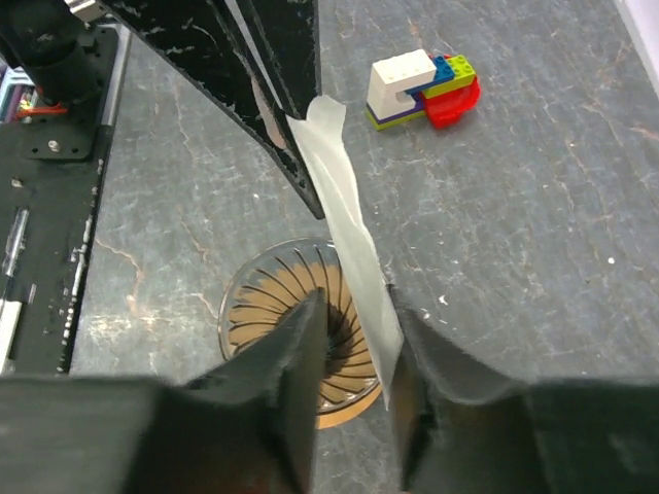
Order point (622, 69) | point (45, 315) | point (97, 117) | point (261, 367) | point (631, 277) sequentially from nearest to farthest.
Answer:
point (261, 367)
point (45, 315)
point (631, 277)
point (97, 117)
point (622, 69)

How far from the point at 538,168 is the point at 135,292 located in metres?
0.467

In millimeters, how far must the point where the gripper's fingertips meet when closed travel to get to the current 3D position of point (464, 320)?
323

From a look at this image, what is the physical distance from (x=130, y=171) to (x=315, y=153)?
1.435ft

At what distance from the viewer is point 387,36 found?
23.68 inches

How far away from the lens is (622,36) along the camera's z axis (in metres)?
0.625

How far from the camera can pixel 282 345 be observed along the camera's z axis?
0.313 feet

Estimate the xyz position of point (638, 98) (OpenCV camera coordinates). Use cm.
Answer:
(42.3, -20.3, 57.6)

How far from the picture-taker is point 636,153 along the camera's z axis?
53.6 centimetres

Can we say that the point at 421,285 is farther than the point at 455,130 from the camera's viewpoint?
No

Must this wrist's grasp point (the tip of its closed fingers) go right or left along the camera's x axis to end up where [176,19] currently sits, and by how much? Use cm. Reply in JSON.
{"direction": "left", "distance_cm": 4.1}

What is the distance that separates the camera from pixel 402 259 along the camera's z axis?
18.30 inches

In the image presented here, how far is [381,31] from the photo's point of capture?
605 millimetres

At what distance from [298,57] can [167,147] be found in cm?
44.5

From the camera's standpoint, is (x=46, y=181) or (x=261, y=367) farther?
(x=46, y=181)

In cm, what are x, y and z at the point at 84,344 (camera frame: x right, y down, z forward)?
(-22.2, 8.9, 42.0)

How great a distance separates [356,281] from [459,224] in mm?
388

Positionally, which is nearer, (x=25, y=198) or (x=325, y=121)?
(x=325, y=121)

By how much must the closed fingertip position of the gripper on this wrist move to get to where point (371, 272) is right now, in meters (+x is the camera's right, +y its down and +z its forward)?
(0.003, -0.010, -0.030)

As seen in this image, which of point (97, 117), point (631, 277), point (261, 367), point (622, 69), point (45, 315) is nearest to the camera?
point (261, 367)

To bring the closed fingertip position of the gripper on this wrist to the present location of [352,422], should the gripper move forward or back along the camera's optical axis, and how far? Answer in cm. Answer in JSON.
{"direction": "forward", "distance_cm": 24.9}

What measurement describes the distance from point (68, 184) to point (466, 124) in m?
0.458

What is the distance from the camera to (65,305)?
434 millimetres

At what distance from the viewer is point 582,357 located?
0.428 meters

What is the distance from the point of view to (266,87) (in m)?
0.113

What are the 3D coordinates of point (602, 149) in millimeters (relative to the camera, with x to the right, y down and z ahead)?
(346, -123, 537)
